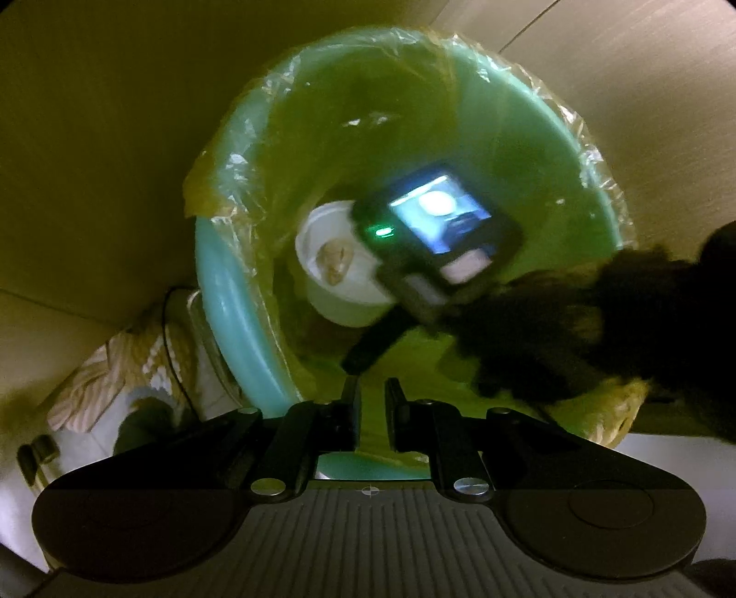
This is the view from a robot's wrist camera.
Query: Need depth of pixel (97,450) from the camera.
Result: In camera coordinates, pixel (97,450) has a depth of 378 millimeters.
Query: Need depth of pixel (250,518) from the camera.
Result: In camera coordinates, pixel (250,518) has a depth of 49 millimeters.
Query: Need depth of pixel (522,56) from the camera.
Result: In camera coordinates, pixel (522,56) has a depth of 233 millimeters.
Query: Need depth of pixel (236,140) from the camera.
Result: In camera coordinates, pixel (236,140) has a depth of 135 millimeters.
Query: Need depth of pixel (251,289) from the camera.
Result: In camera coordinates, pixel (251,289) has a depth of 126 millimeters.
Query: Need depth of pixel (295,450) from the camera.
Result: In camera coordinates, pixel (295,450) has a depth of 74 millimeters.
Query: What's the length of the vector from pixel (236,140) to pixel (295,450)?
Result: As the crow flies, pixel (236,140) to pixel (295,450) is 131 millimeters.
